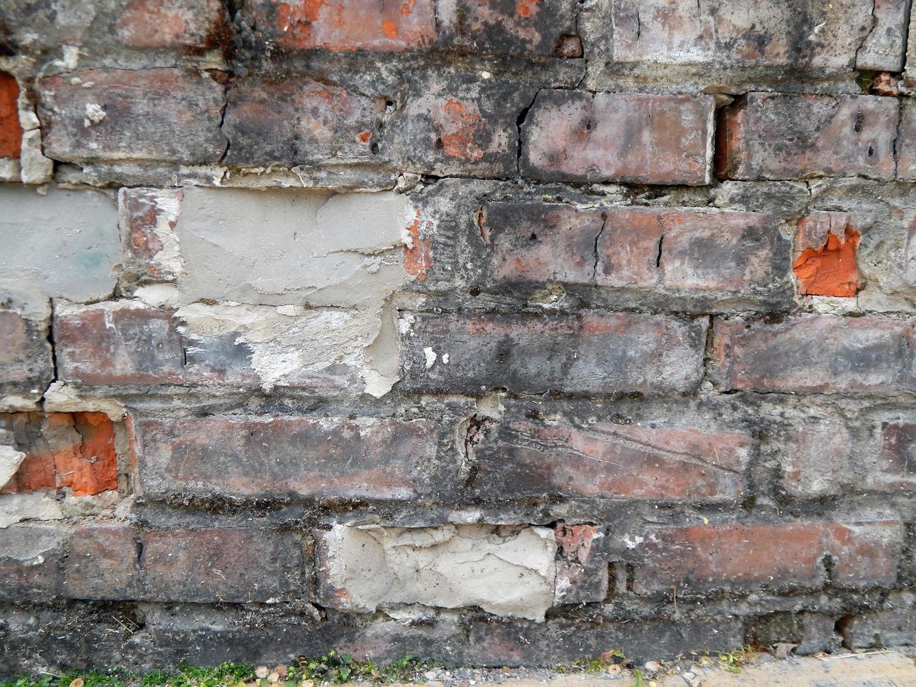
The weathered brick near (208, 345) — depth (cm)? Estimated at 47.5 centimeters.
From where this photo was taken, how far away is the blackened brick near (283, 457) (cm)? That's 48.8 centimeters.
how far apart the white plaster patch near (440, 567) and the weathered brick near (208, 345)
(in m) Best guess: 0.237 meters.
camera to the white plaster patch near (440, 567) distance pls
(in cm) Roughly 50.6 centimeters from the viewpoint.
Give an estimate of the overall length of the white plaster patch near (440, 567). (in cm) I'd say 17.7 centimeters.
